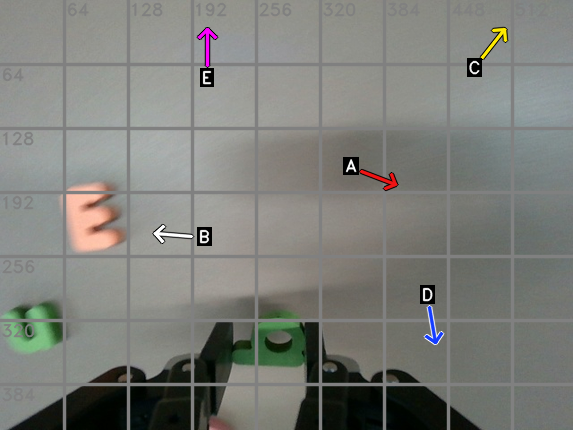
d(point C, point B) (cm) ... 19.1
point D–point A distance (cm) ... 8.7
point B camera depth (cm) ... 17.6
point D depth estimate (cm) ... 18.3
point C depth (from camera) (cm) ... 15.5
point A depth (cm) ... 16.9
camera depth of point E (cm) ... 15.8
